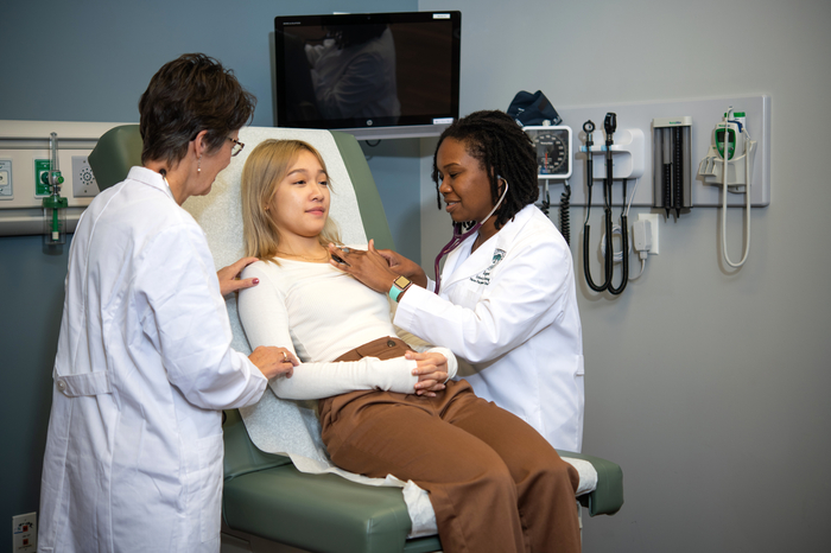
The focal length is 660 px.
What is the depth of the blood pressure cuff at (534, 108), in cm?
217.6
